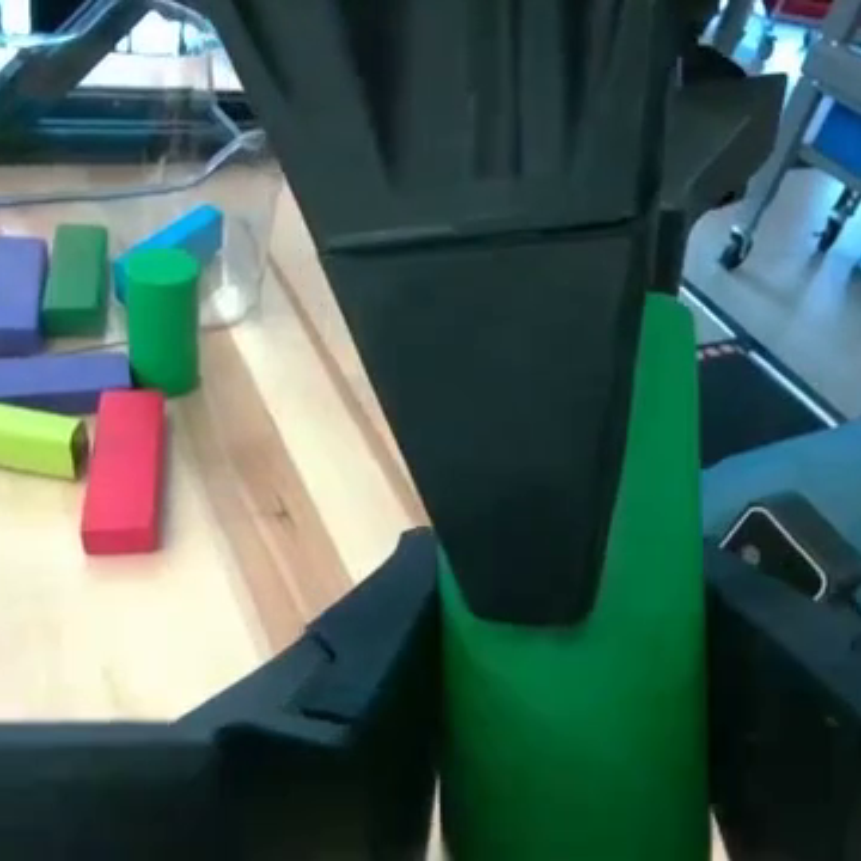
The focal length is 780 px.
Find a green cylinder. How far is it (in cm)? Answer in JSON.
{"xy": [163, 271], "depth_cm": 31.7}
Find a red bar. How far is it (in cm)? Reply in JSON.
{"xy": [120, 515], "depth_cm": 27.7}
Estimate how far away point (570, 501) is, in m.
0.070
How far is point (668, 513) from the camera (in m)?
0.079
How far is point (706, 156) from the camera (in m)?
0.108
